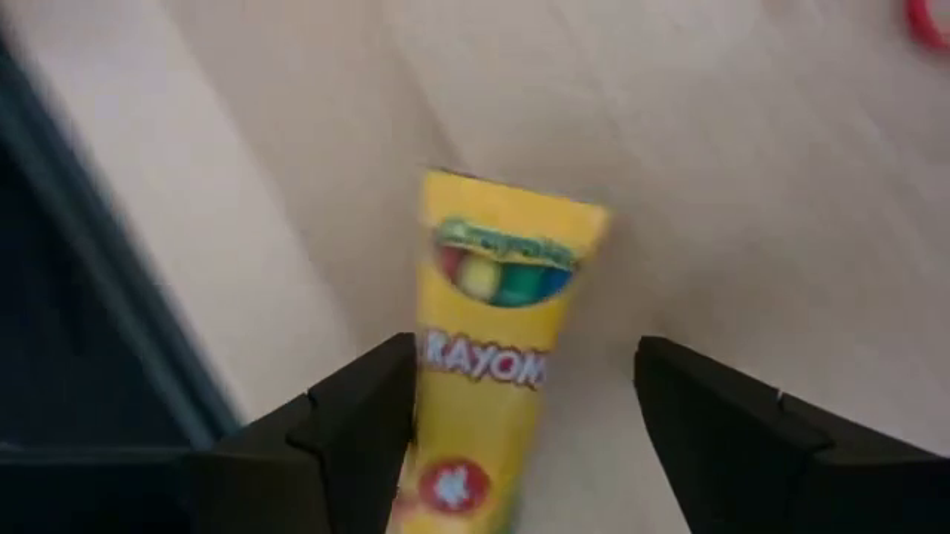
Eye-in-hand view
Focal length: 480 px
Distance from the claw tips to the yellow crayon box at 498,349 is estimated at 19 mm.
